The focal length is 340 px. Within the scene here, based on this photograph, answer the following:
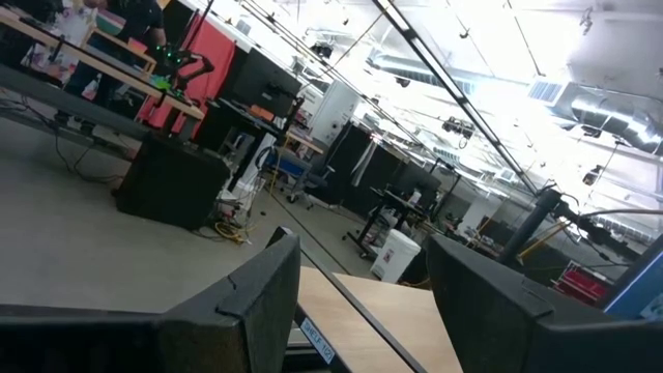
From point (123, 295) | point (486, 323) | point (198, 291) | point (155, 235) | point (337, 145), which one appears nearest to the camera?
point (486, 323)

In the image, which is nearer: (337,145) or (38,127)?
(38,127)

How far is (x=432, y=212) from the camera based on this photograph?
185.28 inches

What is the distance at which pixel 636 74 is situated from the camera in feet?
9.842

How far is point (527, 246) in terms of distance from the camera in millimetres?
1059

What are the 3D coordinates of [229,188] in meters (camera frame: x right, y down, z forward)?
(-1.099, -0.022, 3.518)

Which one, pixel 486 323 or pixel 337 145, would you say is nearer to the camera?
pixel 486 323

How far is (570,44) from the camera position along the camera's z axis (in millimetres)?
3128

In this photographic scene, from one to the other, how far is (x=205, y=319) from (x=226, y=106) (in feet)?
10.556

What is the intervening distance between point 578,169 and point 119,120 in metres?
5.135

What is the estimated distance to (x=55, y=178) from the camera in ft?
7.455

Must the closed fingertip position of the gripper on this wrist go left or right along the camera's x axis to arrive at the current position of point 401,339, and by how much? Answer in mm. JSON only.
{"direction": "right", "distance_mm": 51}

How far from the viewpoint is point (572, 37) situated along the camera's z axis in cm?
305.8

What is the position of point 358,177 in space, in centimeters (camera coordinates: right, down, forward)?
(35.2, -17.7, 481.0)

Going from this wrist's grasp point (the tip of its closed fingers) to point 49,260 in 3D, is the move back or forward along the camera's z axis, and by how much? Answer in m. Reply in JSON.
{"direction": "forward", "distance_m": 1.470}

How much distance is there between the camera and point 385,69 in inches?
197.61

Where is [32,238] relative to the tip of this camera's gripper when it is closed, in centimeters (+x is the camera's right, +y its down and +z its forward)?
(-151.4, 22.4, 154.5)

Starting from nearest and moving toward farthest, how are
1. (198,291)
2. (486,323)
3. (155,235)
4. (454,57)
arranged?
1. (486,323)
2. (198,291)
3. (155,235)
4. (454,57)

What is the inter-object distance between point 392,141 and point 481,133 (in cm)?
128.3

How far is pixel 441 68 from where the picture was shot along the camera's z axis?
13.561 feet

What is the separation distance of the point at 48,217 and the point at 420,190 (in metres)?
3.938

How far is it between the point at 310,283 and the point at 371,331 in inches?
2.69

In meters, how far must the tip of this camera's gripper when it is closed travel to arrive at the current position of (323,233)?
4.173

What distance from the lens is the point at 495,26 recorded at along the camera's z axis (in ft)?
11.228

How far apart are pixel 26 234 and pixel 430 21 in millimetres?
4085

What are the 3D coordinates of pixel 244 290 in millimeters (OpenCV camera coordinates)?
(-18, 20, 68)

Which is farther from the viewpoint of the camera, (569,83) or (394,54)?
(394,54)
